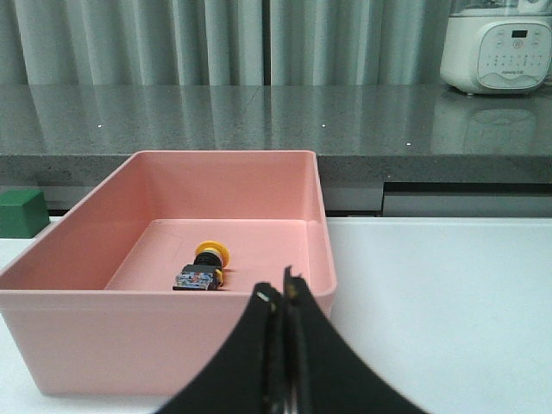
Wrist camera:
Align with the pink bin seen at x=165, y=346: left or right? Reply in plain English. Aligning the TCP with the pink bin seen at x=165, y=346 requires a shift to the left.
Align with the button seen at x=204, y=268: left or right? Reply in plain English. Aligning the TCP with the button seen at x=204, y=268 requires a shift to the left.
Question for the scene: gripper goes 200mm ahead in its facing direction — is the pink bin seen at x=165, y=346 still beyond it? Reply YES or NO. NO
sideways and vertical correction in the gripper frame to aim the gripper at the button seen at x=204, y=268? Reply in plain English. The in-plane displacement from the gripper axis to the button seen at x=204, y=268 amounts to 7.4cm left and 14.7cm down.
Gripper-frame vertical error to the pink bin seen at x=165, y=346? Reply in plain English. For the arm to point straight at the pink bin seen at x=165, y=346, its up/down shift in gripper coordinates is 13.4cm down.
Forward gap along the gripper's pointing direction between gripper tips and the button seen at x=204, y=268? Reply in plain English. The forward offset of the button seen at x=204, y=268 from the gripper's fingertips along the gripper's pointing direction is 27.7cm.
